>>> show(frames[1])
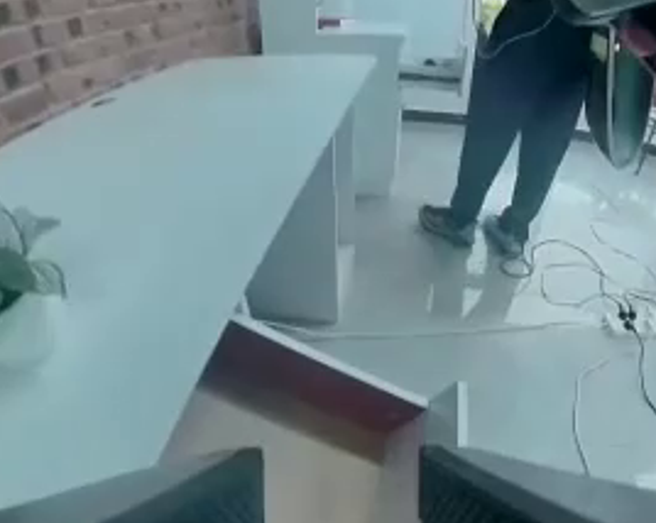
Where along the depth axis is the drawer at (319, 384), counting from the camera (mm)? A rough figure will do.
414 millimeters

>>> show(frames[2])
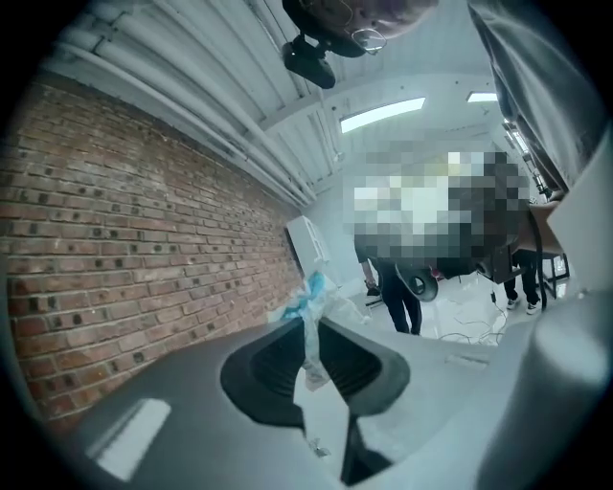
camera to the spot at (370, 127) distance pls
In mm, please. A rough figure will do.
1780 millimeters

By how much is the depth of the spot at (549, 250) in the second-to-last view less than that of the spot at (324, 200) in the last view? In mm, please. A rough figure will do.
1470 millimeters

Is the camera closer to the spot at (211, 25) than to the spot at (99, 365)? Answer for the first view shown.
no

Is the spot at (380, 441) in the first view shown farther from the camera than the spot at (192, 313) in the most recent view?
no

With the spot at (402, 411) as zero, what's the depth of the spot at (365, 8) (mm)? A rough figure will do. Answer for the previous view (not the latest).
1710 millimeters

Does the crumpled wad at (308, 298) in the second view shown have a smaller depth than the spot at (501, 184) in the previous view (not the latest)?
yes

